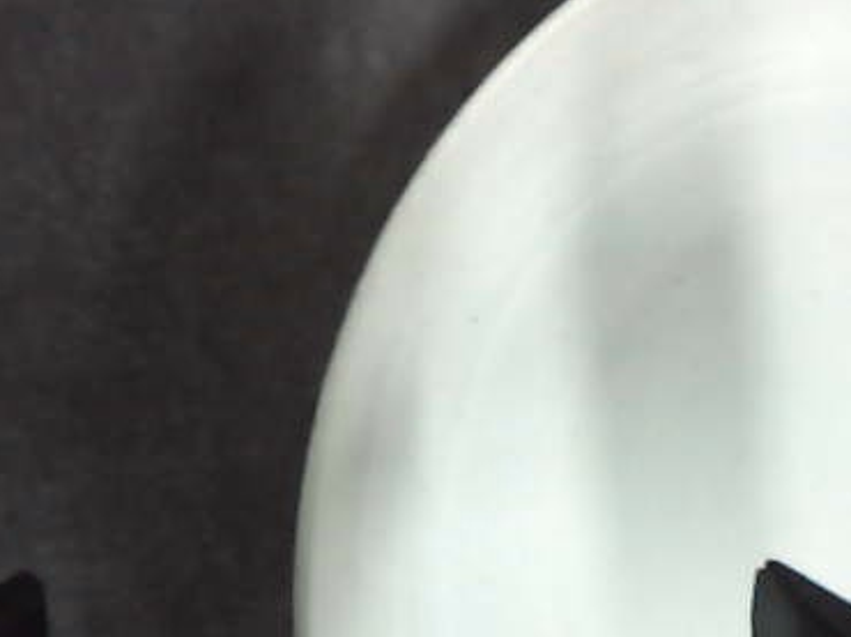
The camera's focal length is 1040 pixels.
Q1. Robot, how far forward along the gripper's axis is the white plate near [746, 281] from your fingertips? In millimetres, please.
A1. 58 millimetres

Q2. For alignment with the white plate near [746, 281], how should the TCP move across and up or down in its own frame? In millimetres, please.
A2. right: 55 millimetres, then up: 21 millimetres

